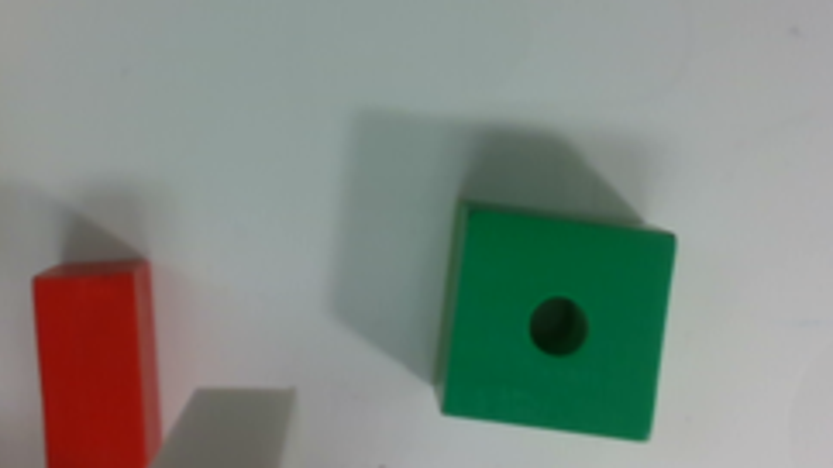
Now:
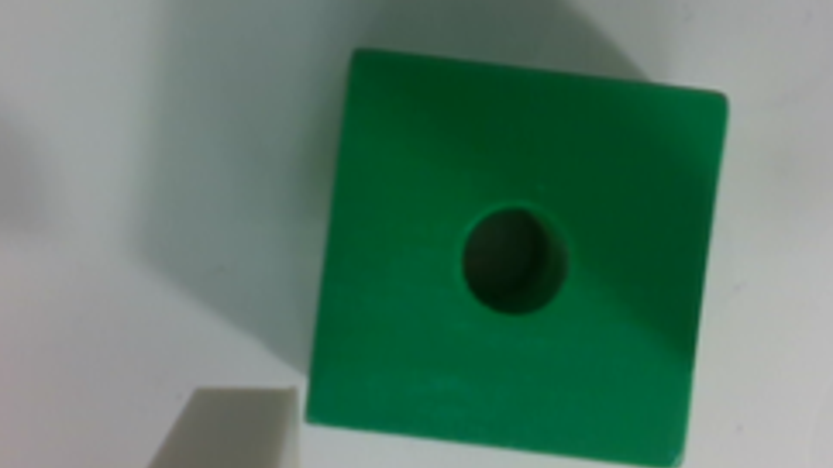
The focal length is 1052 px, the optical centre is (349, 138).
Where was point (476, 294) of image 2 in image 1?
[537, 344]
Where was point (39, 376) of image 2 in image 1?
[272, 384]
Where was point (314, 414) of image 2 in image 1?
[447, 410]
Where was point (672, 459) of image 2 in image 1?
[645, 436]
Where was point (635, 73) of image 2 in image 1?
[626, 210]
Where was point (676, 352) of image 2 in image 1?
[647, 377]
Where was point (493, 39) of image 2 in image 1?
[542, 186]
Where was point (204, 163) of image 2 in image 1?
[370, 259]
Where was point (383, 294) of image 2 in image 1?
[485, 344]
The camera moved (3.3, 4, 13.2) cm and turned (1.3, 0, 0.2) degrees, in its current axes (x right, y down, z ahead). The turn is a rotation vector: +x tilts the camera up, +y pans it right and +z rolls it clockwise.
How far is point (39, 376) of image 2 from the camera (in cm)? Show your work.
Match in image 1: (272, 384)
Lens distortion: small
With the camera's turn undone = (272, 384) rotated by (-1.3, 0, -0.2) degrees = (272, 410)
Shift in x = 272 - 39 = 233 px
Pixels from centre = 272 - 349 = -77 px
Depth = (focal length * move right - pixels from centre * move ahead) / shift = (1052 * 3.3 - (-77) * 13.2) / 233 = (3471.6 - (-1016.4)) / 233 = 4488 / 233 = 19.3 cm
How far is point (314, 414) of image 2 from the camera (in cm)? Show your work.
Match in image 1: (447, 410)
Lens distortion: small
With the camera's turn undone = (447, 410) rotated by (-1.3, 0, -0.2) degrees = (449, 435)
Shift in x = 449 - 314 = 135 px
Pixels from centre = 449 - 349 = 100 px
Depth = (focal length * move right - pixels from centre * move ahead) / shift = (1052 * 3.3 - 100 * 13.2) / 135 = (3471.6 - 1320) / 135 = 2151.6 / 135 = 15.9 cm
